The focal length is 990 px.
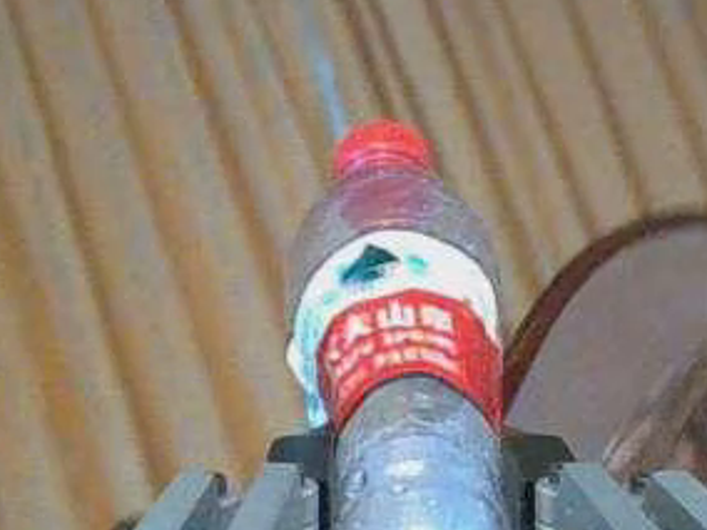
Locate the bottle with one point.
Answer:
(394, 344)

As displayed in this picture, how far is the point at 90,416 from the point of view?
208.9cm

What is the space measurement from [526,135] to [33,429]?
1.340 meters

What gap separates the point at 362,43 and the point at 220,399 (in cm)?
90.6

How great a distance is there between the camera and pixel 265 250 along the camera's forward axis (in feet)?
7.270

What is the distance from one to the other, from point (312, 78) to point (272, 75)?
9.4 cm

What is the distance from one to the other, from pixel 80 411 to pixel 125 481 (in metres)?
0.175

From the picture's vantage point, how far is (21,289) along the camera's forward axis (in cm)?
209.4

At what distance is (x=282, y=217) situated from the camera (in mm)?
2219

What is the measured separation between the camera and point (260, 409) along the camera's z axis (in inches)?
85.85

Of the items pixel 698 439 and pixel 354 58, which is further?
pixel 354 58

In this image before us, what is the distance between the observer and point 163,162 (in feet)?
7.216

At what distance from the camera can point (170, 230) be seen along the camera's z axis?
7.156 ft

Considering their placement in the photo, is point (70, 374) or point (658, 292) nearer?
point (658, 292)

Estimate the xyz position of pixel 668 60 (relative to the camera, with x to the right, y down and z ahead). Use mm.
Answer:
(831, -539, 2553)

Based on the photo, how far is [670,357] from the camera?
5.603 ft

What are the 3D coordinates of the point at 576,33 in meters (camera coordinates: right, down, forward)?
(0.577, -0.600, 2.510)
